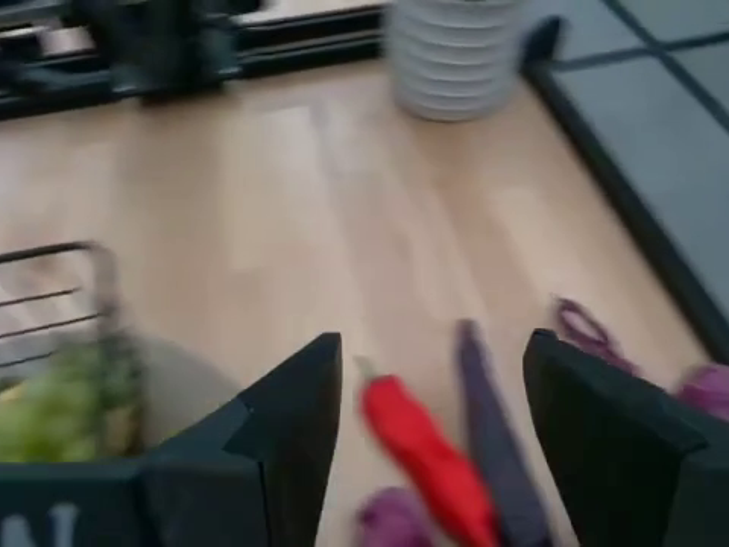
gap between jaw tips and the slim red chilli at <421, 445>?
Options: 15 cm | 21 cm | 31 cm | 10 cm
Answer:
21 cm
